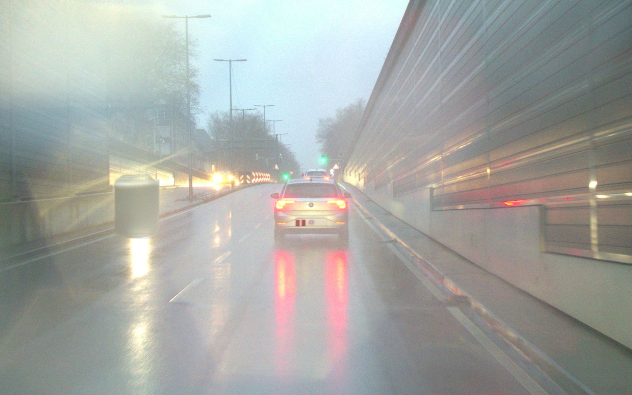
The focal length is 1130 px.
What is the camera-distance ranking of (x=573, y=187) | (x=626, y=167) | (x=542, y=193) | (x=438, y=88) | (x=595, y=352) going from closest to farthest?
(x=626, y=167)
(x=595, y=352)
(x=573, y=187)
(x=542, y=193)
(x=438, y=88)

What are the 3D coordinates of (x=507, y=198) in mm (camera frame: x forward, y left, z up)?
(15030, -2582, -73)

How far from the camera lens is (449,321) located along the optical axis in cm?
1204

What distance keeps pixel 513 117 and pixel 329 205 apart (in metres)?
10.5

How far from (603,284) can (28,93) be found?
15.5 metres

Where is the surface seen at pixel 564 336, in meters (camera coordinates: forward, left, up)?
(11.08, -2.46, -1.40)

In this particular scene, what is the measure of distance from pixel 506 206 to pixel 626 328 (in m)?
6.19

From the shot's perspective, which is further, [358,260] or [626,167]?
[358,260]

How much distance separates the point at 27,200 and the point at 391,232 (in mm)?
10497

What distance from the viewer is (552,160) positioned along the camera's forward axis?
1197 centimetres

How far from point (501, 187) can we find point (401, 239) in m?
10.4

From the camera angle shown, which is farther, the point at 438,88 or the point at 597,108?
the point at 438,88

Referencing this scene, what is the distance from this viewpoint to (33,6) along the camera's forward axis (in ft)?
75.7

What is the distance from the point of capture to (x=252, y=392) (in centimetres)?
817

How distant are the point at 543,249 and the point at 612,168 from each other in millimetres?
3048

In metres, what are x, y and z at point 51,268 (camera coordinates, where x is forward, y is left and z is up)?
(23.52, 5.46, -1.55)

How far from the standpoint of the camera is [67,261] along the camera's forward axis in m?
24.8

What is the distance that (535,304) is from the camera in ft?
42.5

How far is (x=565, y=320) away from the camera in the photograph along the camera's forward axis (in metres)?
11.3

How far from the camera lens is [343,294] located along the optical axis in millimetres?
24653

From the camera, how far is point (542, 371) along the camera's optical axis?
29.6 feet

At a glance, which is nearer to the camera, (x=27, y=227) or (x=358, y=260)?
(x=27, y=227)

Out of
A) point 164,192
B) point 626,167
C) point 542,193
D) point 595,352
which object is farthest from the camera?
point 164,192
